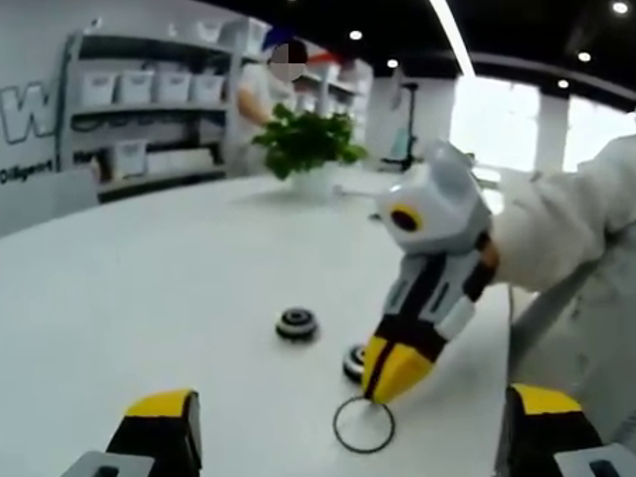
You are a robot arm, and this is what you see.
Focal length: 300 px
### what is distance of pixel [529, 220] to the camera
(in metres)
0.217

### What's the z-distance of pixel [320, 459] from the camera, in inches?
6.4

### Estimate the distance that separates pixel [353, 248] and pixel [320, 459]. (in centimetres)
41.5

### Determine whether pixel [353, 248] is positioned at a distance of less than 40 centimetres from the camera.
no

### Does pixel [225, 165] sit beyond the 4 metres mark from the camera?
no

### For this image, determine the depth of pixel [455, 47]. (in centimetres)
318.0

